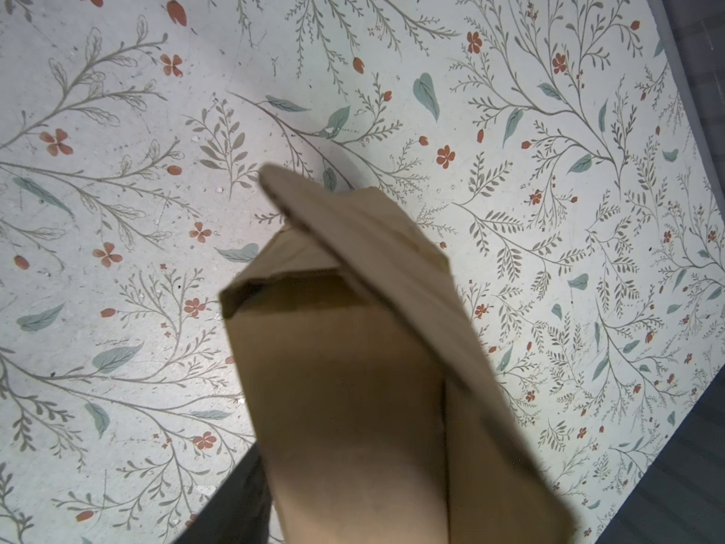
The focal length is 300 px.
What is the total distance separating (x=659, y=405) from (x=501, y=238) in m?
0.419

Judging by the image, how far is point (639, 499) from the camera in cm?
53.5

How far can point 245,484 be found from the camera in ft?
0.233

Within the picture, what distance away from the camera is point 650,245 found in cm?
36.3

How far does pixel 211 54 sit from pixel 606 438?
0.609 meters

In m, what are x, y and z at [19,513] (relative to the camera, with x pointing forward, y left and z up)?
(0.209, 0.235, -0.155)

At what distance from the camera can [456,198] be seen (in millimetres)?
264

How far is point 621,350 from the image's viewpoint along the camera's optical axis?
0.393 meters

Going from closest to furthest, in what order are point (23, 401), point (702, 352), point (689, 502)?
point (23, 401) → point (702, 352) → point (689, 502)

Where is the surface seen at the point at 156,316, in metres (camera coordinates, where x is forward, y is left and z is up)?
(0.209, 0.141, -0.028)

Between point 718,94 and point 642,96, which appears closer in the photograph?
point 642,96

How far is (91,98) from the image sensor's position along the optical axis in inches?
6.81

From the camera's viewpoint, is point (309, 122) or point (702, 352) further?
point (702, 352)

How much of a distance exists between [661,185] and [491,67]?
0.861ft

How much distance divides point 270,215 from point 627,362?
0.483 m

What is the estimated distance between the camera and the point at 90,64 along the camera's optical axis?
17.0 centimetres

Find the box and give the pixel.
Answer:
[342, 376]

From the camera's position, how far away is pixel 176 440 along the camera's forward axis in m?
0.233
